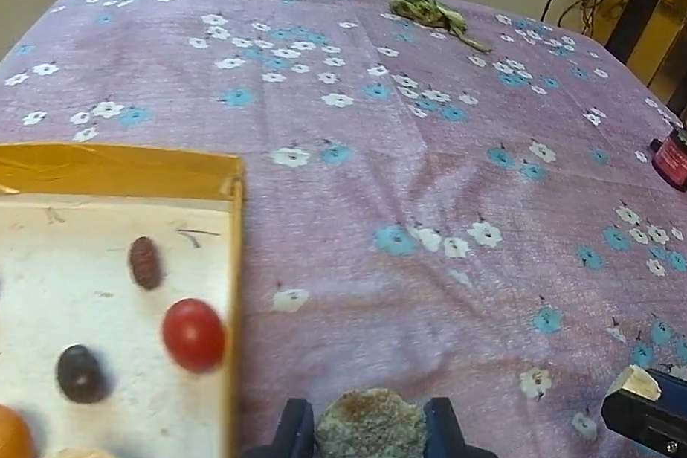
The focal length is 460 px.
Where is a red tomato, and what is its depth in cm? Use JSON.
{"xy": [193, 335], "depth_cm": 18.6}
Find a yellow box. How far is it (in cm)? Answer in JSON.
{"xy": [74, 163], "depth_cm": 21.8}
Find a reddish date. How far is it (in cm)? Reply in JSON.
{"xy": [145, 262], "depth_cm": 21.1}
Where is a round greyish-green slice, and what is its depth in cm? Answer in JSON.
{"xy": [370, 439], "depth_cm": 11.1}
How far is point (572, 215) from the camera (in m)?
0.335
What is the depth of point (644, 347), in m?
0.269
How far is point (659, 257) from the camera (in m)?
0.337
